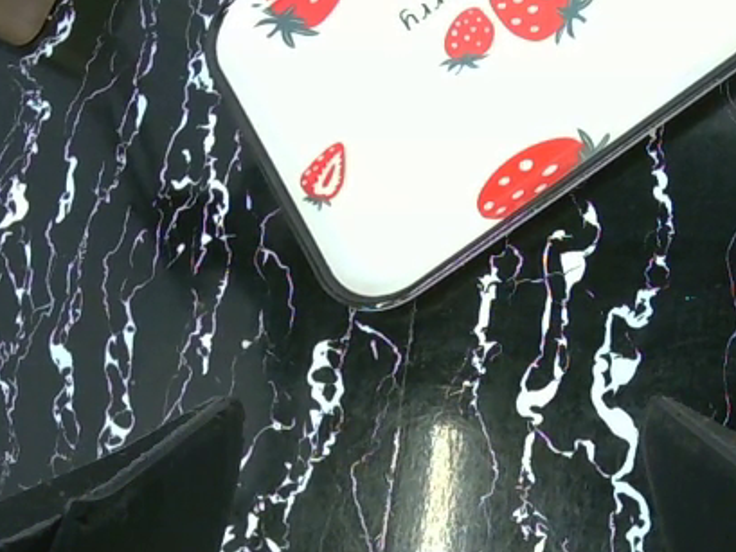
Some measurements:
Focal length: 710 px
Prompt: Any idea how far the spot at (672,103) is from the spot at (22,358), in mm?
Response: 475 mm

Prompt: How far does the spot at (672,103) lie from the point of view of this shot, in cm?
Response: 35.6 cm

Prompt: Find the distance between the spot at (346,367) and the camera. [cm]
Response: 42.0 cm

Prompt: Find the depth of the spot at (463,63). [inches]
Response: 17.0 in

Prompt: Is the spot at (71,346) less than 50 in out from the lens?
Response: Yes

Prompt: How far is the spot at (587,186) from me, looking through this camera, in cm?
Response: 38.0 cm

